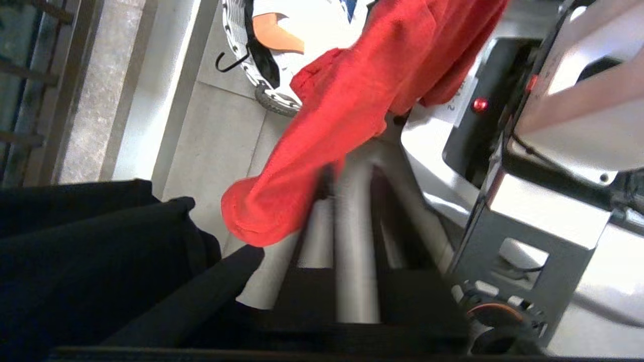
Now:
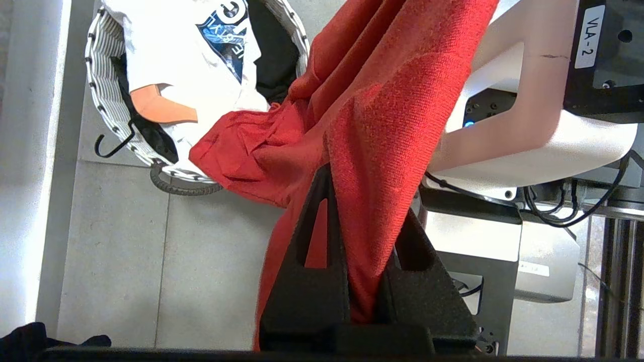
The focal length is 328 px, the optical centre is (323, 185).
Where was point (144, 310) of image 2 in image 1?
[222, 220]
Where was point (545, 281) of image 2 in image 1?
[626, 299]
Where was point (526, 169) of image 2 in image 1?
[631, 135]
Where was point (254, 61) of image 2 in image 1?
[367, 5]
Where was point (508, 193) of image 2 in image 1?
[604, 176]
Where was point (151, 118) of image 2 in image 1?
[265, 43]
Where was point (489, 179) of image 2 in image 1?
[585, 151]
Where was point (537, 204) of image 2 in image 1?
[638, 196]
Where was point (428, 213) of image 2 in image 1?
[506, 176]
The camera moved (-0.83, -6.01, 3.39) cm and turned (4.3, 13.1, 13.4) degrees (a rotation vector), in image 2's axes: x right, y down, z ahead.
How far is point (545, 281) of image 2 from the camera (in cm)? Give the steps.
In image 1: (626, 299)
Lens distortion: small
Without the rotation = (626, 299) rotated by (-4.3, -13.1, -13.4) degrees = (531, 250)
Disparity in y = 250 - 281 = -31 px
Pixels from centre = 250 - 185 = 65 px
Depth = (focal length · move down - pixels from centre · move ahead) / disparity = (328 · (-6.01) - 65 · 3.39) / (-31) = (-1971.28 - 220.35) / (-31) = -2191.63 / (-31) = 70.7 cm
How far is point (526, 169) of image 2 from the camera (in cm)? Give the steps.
In image 1: (631, 135)
Lens distortion: small
Without the rotation = (631, 135) rotated by (-4.3, -13.1, -13.4) degrees = (498, 115)
Disparity in y = 115 - 169 = -54 px
Pixels from centre = 115 - 185 = -70 px
Depth = (focal length · move down - pixels from centre · move ahead) / disparity = (328 · (-6.01) - (-70) · 3.39) / (-54) = (-1971.28 - (-237.3)) / (-54) = -1733.98 / (-54) = 32.1 cm
